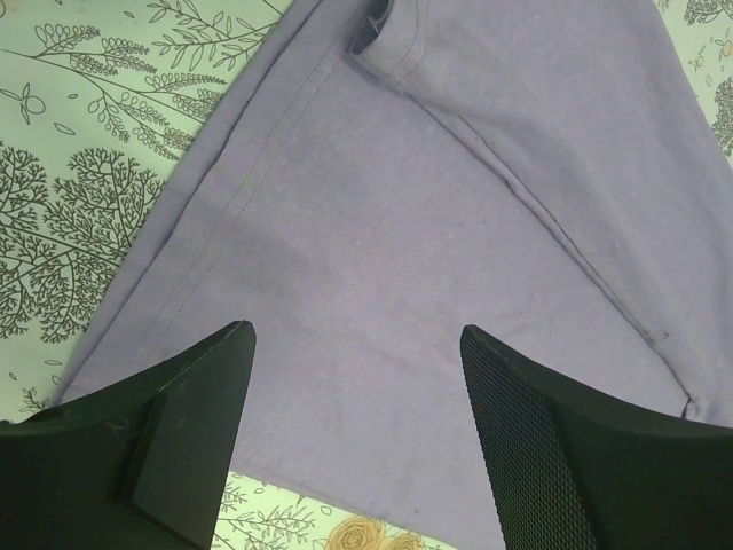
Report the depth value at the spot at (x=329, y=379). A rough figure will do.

0.23 m

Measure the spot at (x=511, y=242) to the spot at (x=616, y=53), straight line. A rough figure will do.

0.12 m

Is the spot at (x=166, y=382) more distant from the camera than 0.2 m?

no

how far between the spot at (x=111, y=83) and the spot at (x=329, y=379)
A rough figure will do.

0.16 m

